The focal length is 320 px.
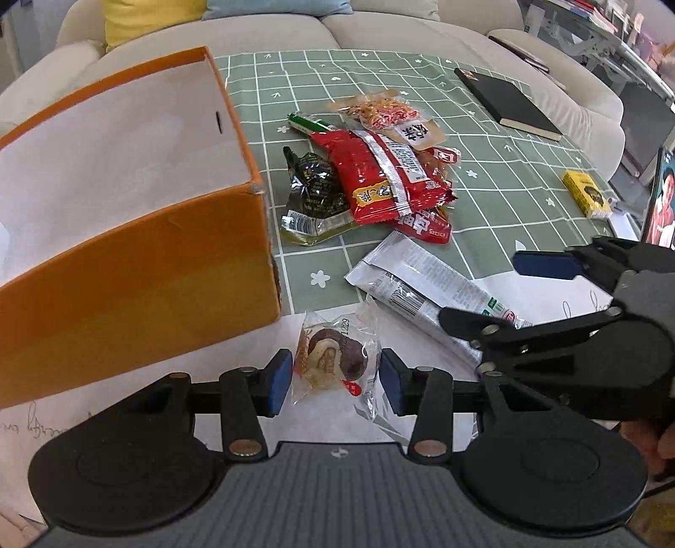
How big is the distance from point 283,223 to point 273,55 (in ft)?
1.501

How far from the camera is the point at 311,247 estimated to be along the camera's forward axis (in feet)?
0.774

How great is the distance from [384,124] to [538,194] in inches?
7.82

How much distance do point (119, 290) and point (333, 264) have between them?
15.0 centimetres

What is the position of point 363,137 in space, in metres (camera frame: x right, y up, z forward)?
(0.022, 0.126, 0.256)

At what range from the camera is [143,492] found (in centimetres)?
4.0

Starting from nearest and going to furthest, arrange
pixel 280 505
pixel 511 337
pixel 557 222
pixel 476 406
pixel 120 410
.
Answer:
pixel 280 505 < pixel 120 410 < pixel 476 406 < pixel 511 337 < pixel 557 222

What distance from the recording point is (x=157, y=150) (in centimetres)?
25.7

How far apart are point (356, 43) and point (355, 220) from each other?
56.9cm

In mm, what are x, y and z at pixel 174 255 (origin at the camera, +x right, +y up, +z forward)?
(-65, 11, 112)

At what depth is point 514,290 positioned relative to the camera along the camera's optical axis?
0.233m

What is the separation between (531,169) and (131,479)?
0.451m

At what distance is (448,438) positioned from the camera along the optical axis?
0.206 ft

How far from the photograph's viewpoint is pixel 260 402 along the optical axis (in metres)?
0.094

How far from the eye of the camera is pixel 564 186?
1.083ft

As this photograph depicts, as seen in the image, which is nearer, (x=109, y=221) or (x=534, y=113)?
(x=109, y=221)

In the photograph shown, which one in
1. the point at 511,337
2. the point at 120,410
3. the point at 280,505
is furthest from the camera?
the point at 511,337

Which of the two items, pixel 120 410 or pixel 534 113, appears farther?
pixel 534 113

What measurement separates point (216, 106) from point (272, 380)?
0.264 meters

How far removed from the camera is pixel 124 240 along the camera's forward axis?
0.095 m

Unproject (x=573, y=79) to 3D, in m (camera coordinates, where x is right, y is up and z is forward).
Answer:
(0.800, 0.689, 0.674)

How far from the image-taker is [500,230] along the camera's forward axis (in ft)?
0.877

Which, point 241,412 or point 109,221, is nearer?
point 241,412
